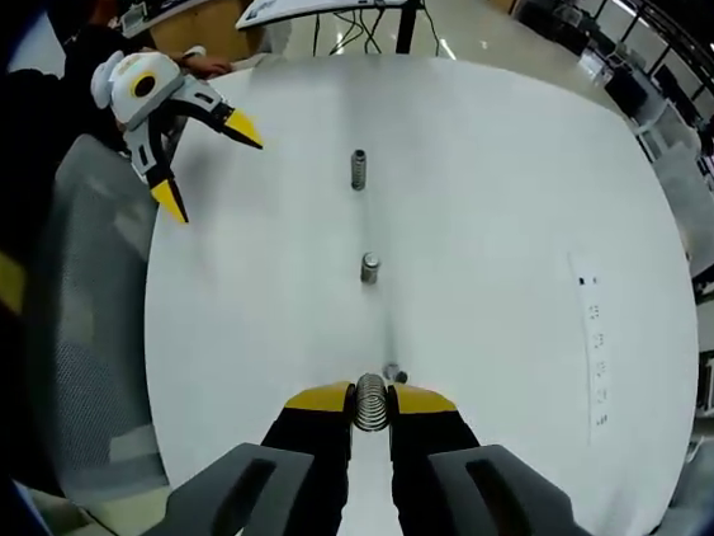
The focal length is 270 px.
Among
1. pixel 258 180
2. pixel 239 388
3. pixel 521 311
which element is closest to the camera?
pixel 239 388

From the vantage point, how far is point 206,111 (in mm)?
200

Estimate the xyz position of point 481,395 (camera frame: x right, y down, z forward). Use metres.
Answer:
(0.130, 0.135, 0.239)

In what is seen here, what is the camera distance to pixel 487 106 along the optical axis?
0.368 meters

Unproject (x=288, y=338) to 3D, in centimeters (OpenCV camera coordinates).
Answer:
(-6.9, 7.0, 25.6)

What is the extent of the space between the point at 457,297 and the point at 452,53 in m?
2.504

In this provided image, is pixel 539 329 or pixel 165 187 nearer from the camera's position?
pixel 165 187

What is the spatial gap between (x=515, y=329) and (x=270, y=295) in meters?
0.271

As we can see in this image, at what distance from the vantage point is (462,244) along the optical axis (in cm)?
28.9

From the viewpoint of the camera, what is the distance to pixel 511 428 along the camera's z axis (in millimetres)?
225

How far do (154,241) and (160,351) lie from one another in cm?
14.6

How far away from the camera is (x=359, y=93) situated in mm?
364

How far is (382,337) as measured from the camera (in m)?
0.258

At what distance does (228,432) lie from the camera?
223 mm

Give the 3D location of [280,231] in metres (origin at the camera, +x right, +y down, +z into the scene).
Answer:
(-0.085, -0.040, 0.290)

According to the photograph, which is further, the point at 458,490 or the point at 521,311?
the point at 521,311

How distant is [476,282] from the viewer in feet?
0.903

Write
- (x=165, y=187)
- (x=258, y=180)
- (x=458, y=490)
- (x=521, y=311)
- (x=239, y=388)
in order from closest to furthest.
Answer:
1. (x=458, y=490)
2. (x=165, y=187)
3. (x=239, y=388)
4. (x=521, y=311)
5. (x=258, y=180)

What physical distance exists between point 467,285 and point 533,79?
0.580m

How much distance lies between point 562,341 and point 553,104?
512mm

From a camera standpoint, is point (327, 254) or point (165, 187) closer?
point (165, 187)

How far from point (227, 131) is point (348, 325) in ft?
0.746

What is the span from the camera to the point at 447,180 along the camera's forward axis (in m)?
0.314
